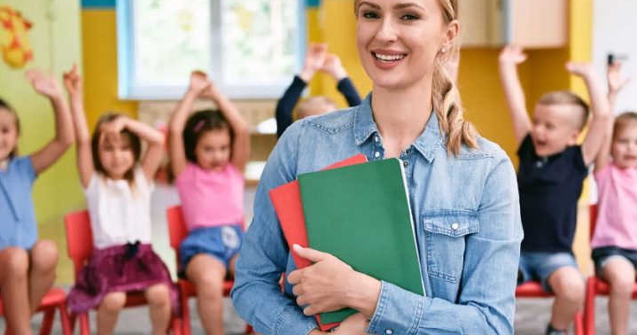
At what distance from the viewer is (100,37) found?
6755mm

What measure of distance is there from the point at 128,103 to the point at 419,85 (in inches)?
232

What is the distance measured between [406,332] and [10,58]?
4366 millimetres

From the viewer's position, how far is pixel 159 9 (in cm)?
721

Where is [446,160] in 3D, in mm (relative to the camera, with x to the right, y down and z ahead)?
(187, -10, 1194)

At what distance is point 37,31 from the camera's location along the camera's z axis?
531 cm

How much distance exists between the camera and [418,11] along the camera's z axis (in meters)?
1.16

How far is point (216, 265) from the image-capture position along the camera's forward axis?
2.92 metres

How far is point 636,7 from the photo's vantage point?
12.9ft

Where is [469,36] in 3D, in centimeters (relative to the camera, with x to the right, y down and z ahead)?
(82, -71, 443)

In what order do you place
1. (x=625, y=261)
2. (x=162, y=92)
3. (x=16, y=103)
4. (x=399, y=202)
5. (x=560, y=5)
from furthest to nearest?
(x=162, y=92) → (x=16, y=103) → (x=560, y=5) → (x=625, y=261) → (x=399, y=202)

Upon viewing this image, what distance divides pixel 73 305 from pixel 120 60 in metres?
4.35

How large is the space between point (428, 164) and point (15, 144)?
2119 millimetres

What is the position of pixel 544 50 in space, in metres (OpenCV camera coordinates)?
(1.27, -0.66, 4.58)

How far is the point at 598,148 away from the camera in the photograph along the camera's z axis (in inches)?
112

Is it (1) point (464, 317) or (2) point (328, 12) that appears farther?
(2) point (328, 12)

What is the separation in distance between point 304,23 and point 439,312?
6163mm

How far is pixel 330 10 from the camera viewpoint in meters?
4.61

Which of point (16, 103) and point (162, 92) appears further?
point (162, 92)

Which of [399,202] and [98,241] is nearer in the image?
[399,202]

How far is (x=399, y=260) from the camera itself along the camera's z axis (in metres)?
1.12

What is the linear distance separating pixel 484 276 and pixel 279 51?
6.26 m

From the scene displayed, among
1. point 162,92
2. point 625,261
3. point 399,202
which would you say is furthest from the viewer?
point 162,92
